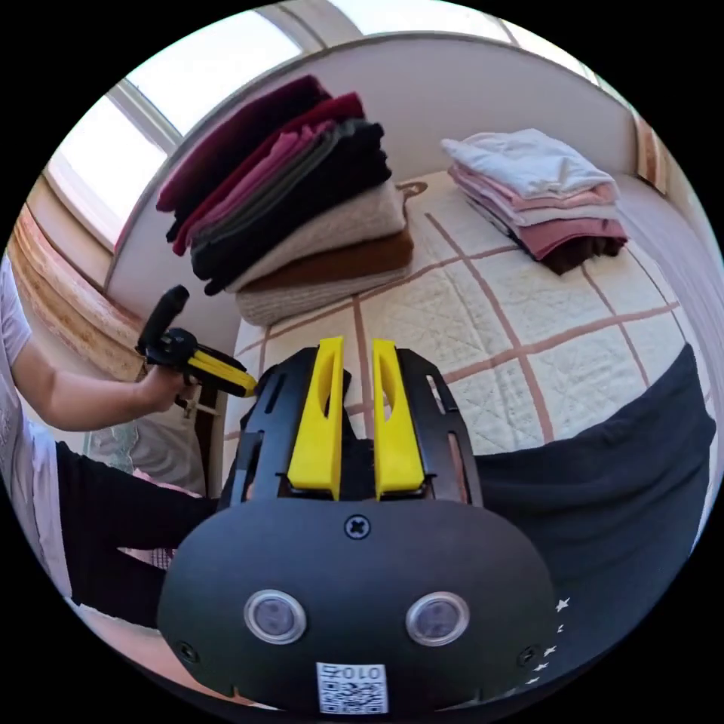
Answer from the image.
Pick the nearer of the spot at pixel <399, 556> and the spot at pixel <320, 193>.
A: the spot at pixel <320, 193> B: the spot at pixel <399, 556>

B

How far back from the lens is the spot at pixel <329, 189>?
A: 0.093 m B: 0.203 m

B

Depth check: which is nearer the camera, the spot at pixel <405, 268> or the spot at pixel <232, 205>?
A: the spot at pixel <232, 205> B: the spot at pixel <405, 268>

A

What depth does the camera see the spot at pixel <476, 405> at?
A: 0.113 m B: 0.063 m C: 0.200 m

C

How far is the spot at pixel <232, 205> located from the spot at pixel <505, 215>?
A: 0.391 m B: 0.752 m

A

Range to the spot at pixel <505, 215>?
A: 0.973 m B: 0.224 m C: 2.029 m D: 0.467 m

B

distance the spot at pixel <405, 268> and the spot at pixel <399, 556>
A: 0.636 m B: 0.346 m

B

how far is it the spot at pixel <329, 189> to the spot at pixel <476, 405>
A: 0.303 m B: 0.155 m

A

